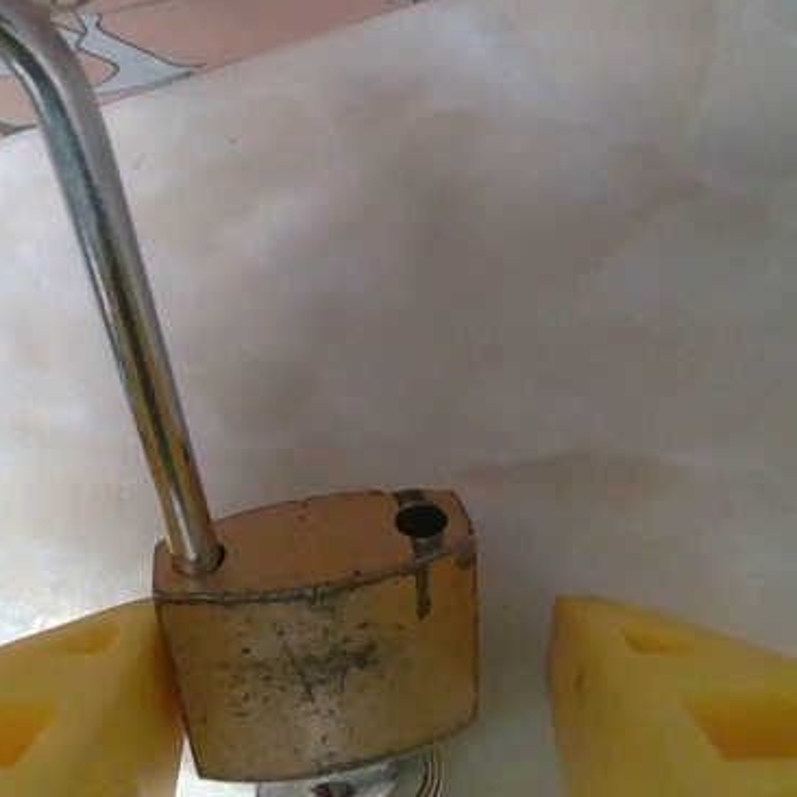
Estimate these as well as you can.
Q: Is the padlock at pixel (316, 636) less than 3.6 cm away from the gripper tips or not? Return a boolean.
A: true
